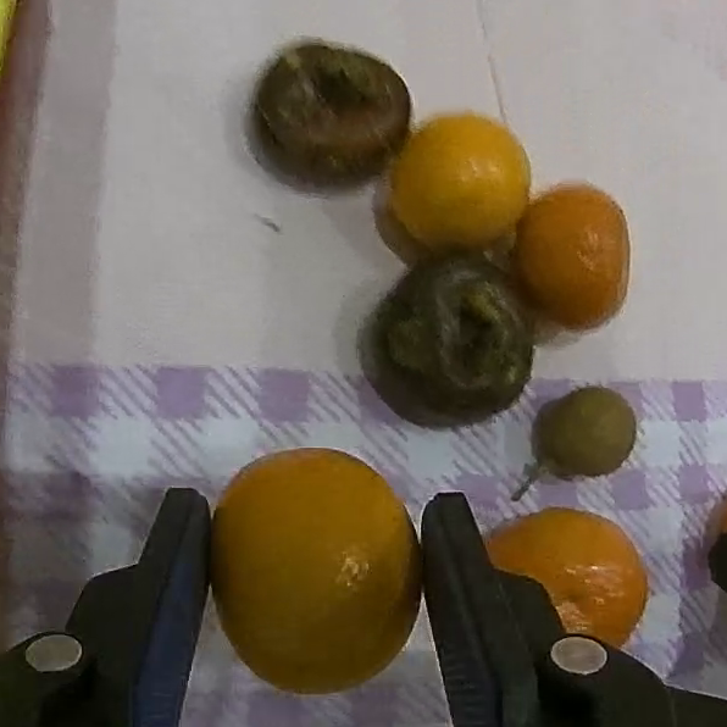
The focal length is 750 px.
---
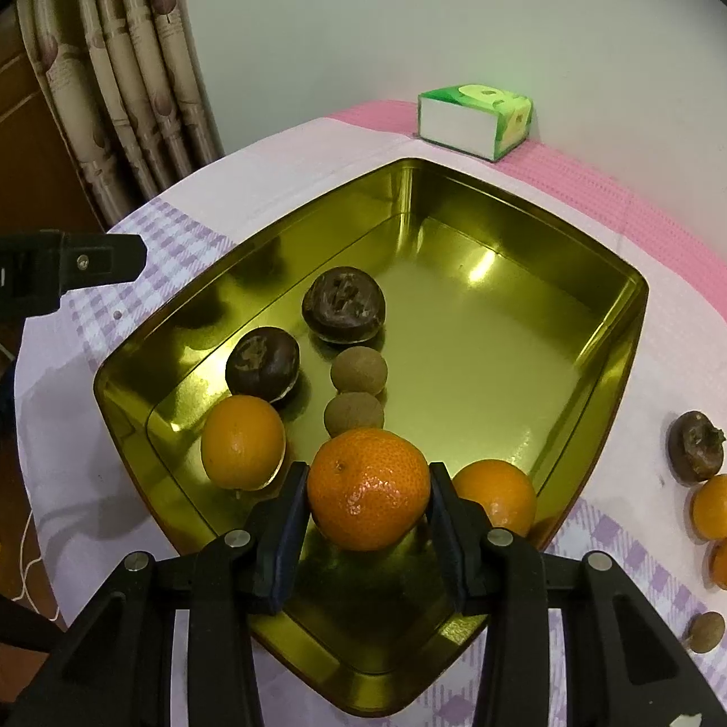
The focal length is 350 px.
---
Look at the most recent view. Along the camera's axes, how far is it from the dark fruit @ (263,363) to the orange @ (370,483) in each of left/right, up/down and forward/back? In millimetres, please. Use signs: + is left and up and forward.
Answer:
[-46, -36, -53]
